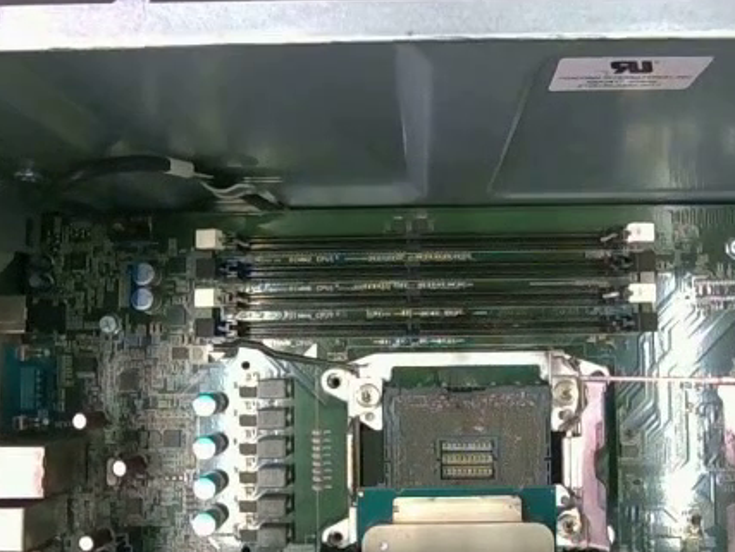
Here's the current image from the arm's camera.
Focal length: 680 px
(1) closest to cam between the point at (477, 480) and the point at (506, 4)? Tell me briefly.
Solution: Going with the point at (506, 4).
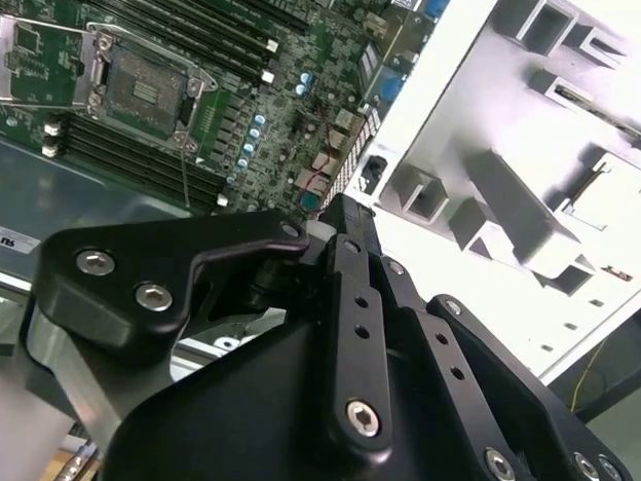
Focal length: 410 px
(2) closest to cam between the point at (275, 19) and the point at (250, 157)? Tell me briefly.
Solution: Going with the point at (275, 19).
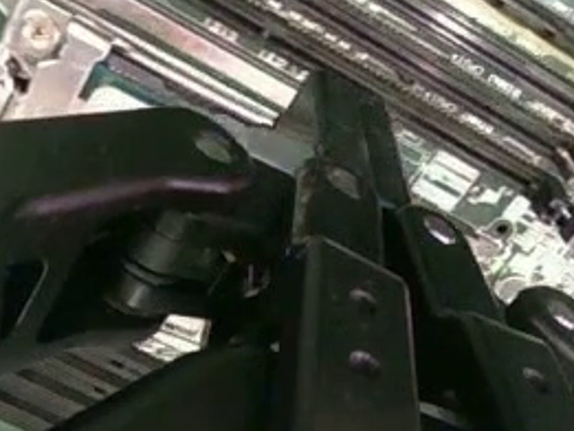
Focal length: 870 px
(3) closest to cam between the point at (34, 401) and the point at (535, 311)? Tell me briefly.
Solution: Going with the point at (535, 311).
